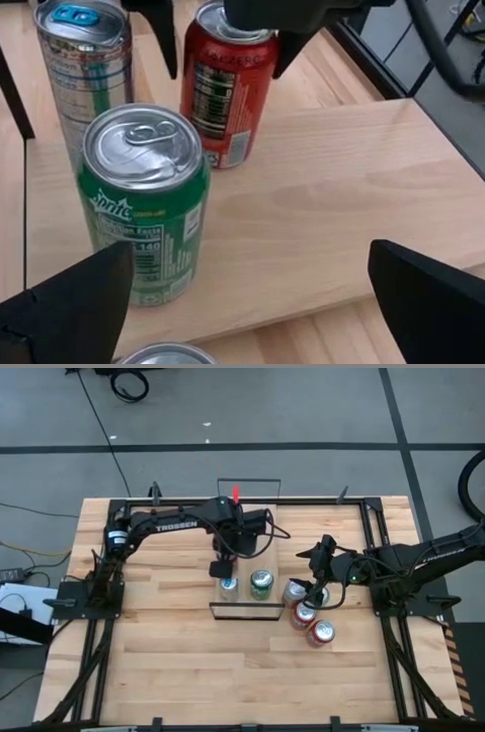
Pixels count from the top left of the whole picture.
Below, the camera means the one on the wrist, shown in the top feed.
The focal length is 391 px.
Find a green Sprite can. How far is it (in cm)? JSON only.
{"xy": [143, 209], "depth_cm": 17.1}
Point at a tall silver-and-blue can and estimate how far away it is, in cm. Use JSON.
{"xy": [87, 71], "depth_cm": 22.2}
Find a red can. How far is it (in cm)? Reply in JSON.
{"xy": [228, 83], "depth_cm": 26.0}
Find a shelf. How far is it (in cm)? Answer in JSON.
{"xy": [354, 197], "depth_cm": 34.0}
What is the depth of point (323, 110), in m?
0.407
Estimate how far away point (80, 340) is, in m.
0.076
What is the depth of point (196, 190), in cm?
18.1
